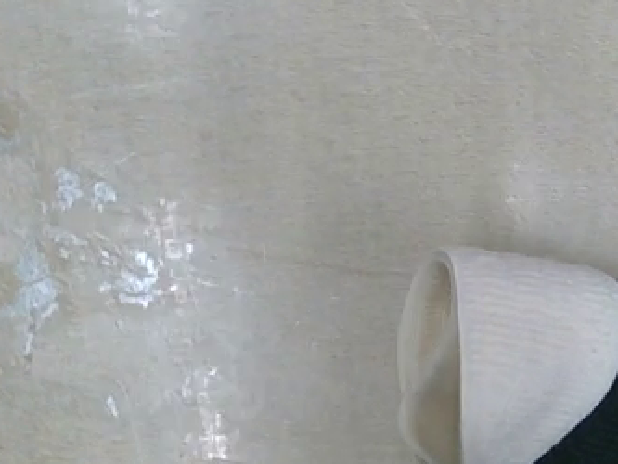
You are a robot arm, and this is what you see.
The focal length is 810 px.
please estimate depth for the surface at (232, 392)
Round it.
8 inches.
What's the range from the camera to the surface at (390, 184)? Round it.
7 inches.
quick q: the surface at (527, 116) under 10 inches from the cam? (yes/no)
Yes.
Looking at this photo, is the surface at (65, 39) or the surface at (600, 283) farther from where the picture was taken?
The surface at (65, 39).
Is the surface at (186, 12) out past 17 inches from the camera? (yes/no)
No.
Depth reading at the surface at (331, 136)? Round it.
7 inches.
